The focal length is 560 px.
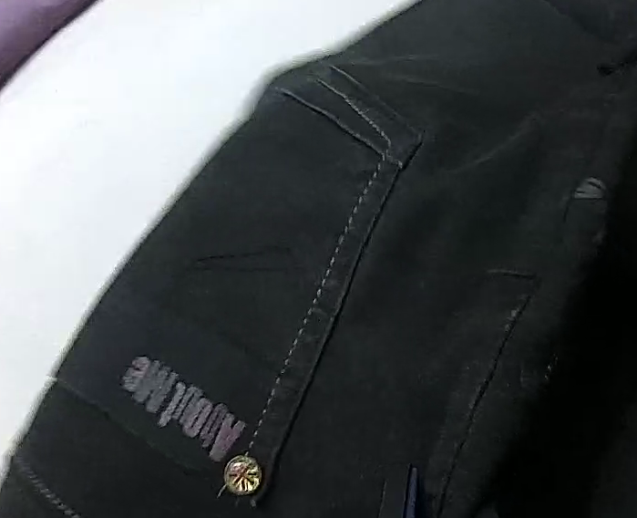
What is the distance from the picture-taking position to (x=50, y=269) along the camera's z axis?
15.24 inches

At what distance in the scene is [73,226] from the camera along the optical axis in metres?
0.406

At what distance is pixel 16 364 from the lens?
0.343 meters

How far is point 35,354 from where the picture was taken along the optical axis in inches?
13.32

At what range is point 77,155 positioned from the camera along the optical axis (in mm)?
479

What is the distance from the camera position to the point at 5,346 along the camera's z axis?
0.363 metres

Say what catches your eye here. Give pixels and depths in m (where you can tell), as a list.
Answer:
- black pants [361, 258]
- white bed [87, 132]: 0.500 m
- small brass rivet [242, 475]
- grey printed logo [183, 409]

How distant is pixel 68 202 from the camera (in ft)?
1.424

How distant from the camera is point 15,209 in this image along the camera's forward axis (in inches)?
19.15
